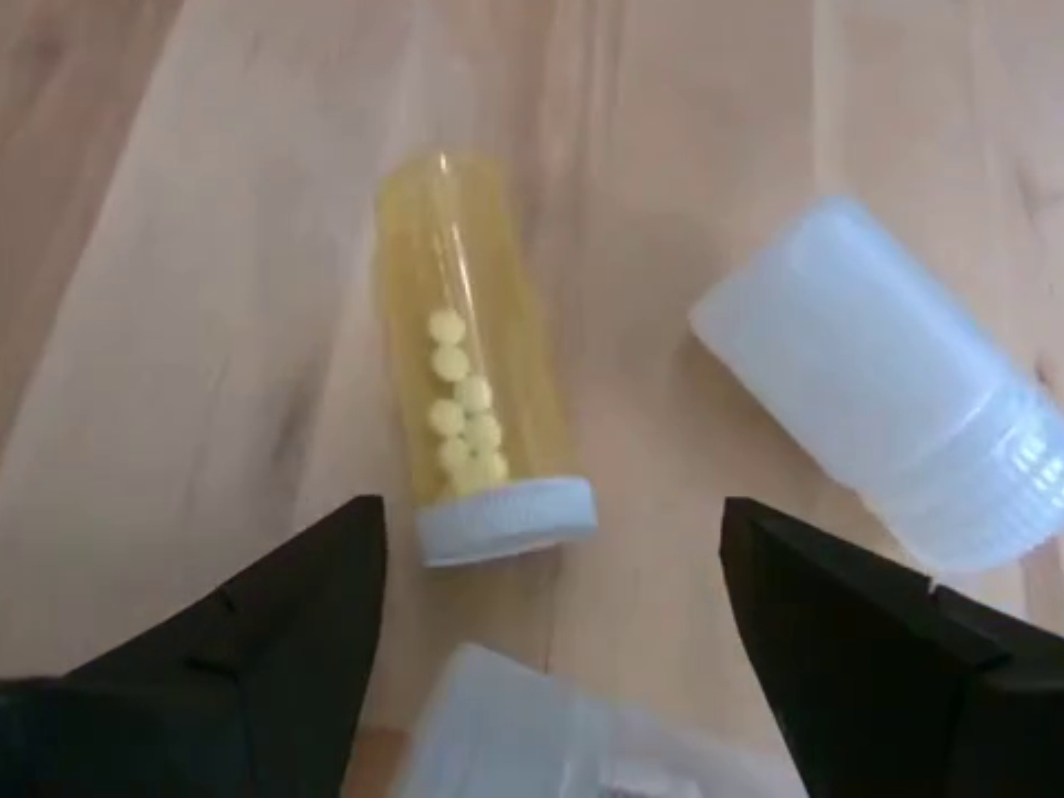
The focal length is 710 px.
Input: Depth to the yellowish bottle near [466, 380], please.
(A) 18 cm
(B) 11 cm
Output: (B) 11 cm
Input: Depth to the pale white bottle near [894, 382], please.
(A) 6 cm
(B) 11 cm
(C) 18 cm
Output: (B) 11 cm
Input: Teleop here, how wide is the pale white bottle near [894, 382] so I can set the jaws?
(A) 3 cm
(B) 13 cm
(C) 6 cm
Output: (A) 3 cm
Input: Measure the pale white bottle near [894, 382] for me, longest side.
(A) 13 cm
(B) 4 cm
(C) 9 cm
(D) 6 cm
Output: (D) 6 cm
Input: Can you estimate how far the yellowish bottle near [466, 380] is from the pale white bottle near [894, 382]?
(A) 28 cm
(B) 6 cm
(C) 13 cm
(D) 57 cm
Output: (B) 6 cm
